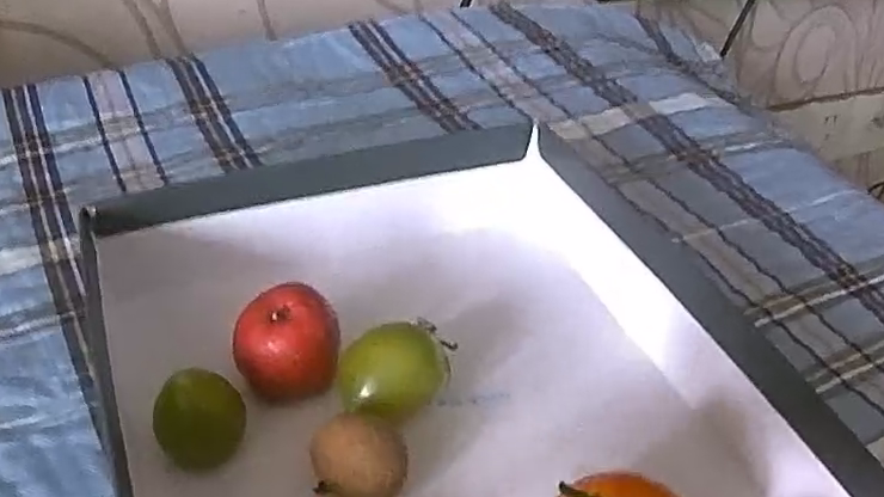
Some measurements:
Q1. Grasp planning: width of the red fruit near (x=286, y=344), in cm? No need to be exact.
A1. 3

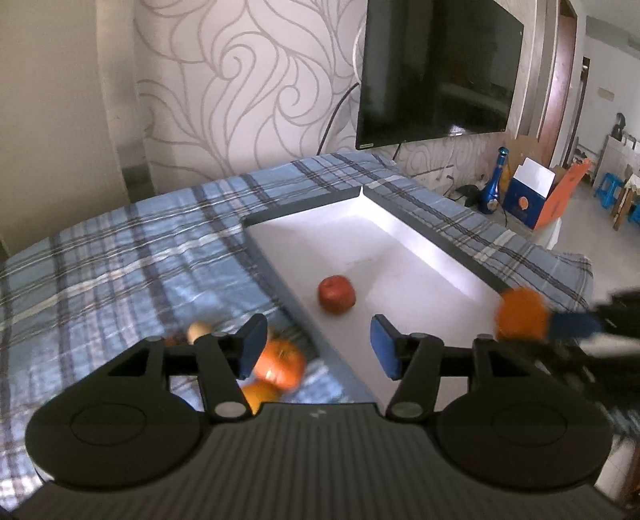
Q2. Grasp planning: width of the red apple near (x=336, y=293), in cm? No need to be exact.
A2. 3

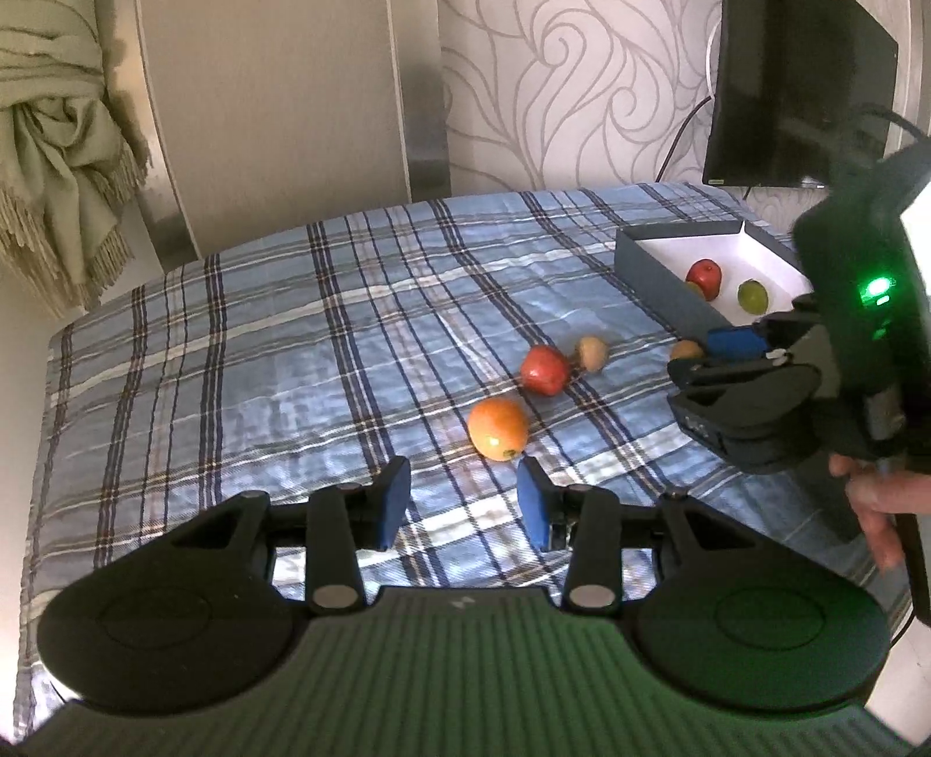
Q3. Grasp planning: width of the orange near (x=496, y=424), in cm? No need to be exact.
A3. 3

